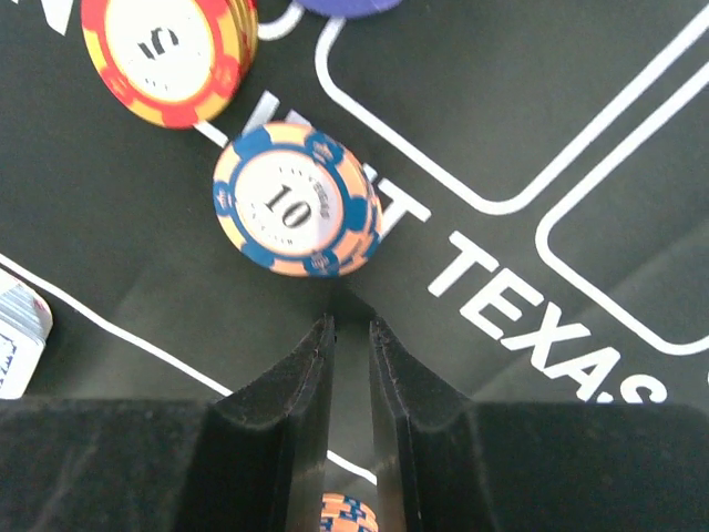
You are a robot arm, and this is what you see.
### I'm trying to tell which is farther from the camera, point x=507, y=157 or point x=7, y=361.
Point x=7, y=361

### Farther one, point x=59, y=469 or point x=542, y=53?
Point x=542, y=53

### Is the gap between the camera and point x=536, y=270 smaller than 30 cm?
Yes

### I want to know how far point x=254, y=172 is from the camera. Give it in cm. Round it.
11 cm

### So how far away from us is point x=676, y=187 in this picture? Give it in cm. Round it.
12 cm

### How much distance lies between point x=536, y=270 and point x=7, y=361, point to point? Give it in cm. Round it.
20 cm

